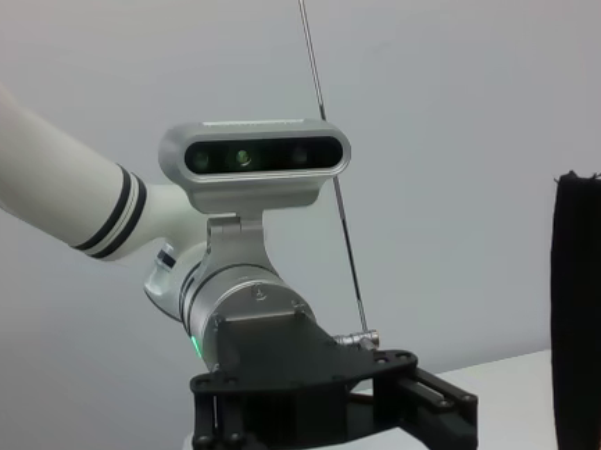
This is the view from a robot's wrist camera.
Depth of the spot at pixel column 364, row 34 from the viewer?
approximately 83.2 cm
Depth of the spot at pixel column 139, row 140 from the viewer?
approximately 83.4 cm
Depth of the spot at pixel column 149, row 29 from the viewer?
approximately 82.5 cm
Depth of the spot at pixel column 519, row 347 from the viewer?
approximately 85.7 cm
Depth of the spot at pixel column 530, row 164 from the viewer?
approximately 84.5 cm
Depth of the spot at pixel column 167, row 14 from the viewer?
approximately 82.5 cm
